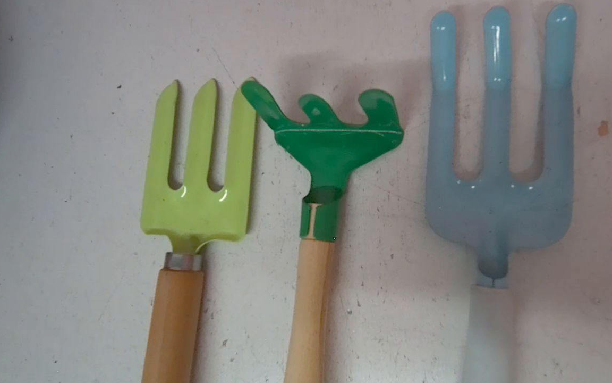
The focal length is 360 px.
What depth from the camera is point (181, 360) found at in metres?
0.200

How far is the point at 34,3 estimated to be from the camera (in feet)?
0.998

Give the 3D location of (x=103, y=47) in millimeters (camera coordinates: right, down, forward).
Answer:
(-131, -89, 272)

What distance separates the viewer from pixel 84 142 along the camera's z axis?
0.268 meters

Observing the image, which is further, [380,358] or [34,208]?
[34,208]

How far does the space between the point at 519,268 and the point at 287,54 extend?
0.165m

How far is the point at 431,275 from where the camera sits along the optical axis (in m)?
0.167

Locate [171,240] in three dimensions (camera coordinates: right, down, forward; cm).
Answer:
(-7.4, 2.7, 22.1)

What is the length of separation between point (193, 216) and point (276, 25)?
11.4cm

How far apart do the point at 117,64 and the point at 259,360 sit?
200mm

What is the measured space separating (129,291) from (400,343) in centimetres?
16.7

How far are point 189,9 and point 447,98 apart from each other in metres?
0.172

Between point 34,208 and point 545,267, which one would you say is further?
point 34,208

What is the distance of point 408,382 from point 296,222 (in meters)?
0.096

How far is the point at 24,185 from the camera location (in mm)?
284

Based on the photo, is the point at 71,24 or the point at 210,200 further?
the point at 71,24

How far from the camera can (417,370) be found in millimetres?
165

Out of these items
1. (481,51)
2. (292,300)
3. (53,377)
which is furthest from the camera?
(53,377)

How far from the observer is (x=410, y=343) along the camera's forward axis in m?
0.167

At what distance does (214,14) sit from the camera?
0.783 ft

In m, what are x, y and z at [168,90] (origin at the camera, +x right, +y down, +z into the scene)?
(-0.081, -0.057, 0.241)

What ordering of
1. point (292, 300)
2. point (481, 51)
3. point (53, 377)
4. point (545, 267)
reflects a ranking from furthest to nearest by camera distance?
point (53, 377) → point (292, 300) → point (481, 51) → point (545, 267)

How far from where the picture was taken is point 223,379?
207 millimetres
